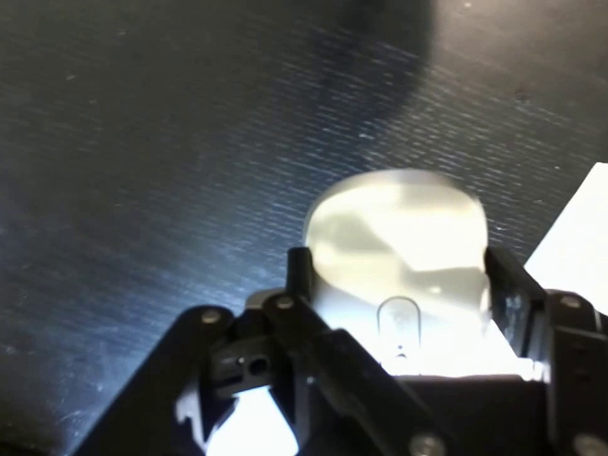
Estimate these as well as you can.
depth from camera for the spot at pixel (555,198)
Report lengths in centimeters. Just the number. 24.9
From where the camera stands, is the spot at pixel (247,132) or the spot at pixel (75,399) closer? spot at pixel (247,132)
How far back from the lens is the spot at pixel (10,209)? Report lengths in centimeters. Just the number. 26.3
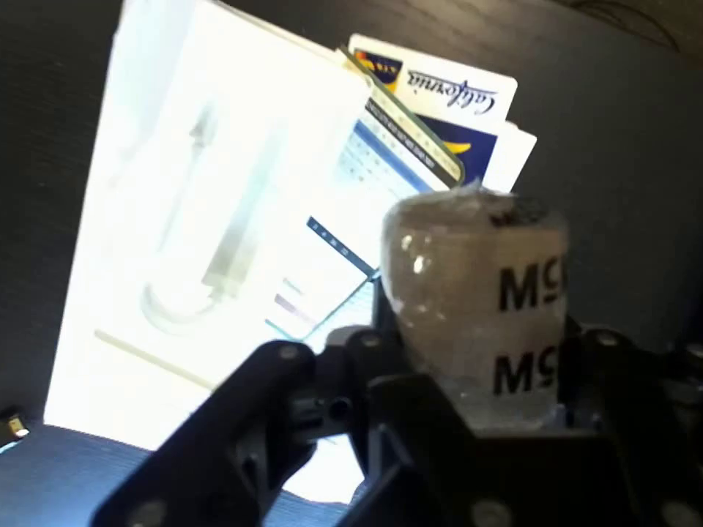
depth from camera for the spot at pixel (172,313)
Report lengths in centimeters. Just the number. 32.5
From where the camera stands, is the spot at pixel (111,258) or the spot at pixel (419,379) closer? spot at pixel (419,379)
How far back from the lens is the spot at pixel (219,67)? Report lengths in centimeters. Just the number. 28.8
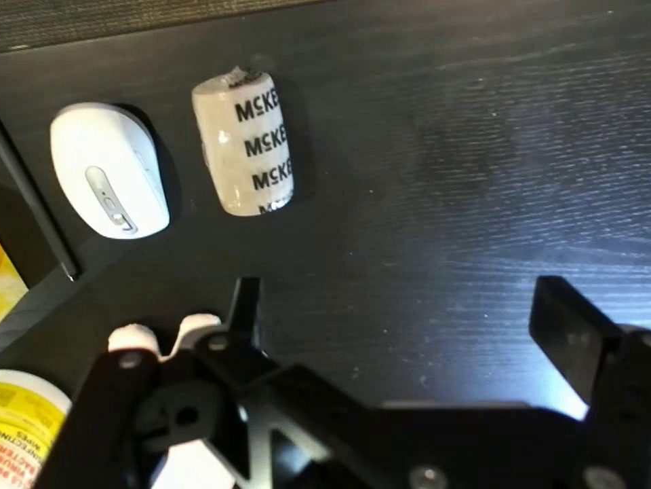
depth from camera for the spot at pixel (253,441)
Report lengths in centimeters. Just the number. 9.7
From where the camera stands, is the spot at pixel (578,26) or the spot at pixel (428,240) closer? spot at pixel (578,26)
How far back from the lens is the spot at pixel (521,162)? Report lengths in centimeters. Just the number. 34.9
